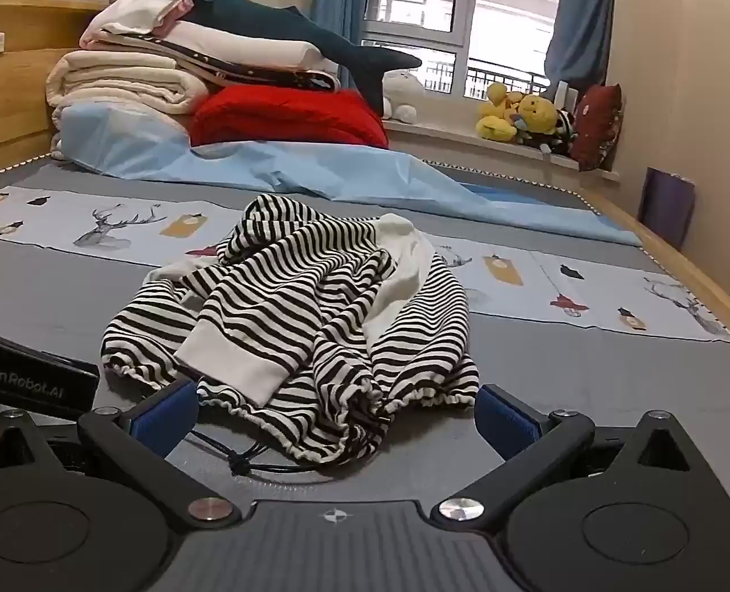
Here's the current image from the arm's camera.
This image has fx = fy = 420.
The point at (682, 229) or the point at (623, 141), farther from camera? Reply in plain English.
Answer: For the point at (682, 229) versus the point at (623, 141), the deeper object is the point at (623, 141).
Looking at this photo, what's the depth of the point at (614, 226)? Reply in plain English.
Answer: The point at (614, 226) lies at roughly 1.21 metres from the camera.
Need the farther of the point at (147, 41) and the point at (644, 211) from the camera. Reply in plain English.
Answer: Of the point at (147, 41) and the point at (644, 211), the one with the larger depth is the point at (644, 211).
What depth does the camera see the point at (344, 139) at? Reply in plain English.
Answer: The estimated depth of the point at (344, 139) from the camera is 1.21 metres.
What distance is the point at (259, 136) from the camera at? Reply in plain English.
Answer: The point at (259, 136) sits 1.22 metres from the camera.
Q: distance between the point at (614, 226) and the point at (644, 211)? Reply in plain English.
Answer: Going straight from the point at (614, 226) to the point at (644, 211) covers 0.34 metres.
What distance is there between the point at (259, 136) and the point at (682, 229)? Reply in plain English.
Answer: The estimated distance from the point at (682, 229) to the point at (259, 136) is 1.55 metres.
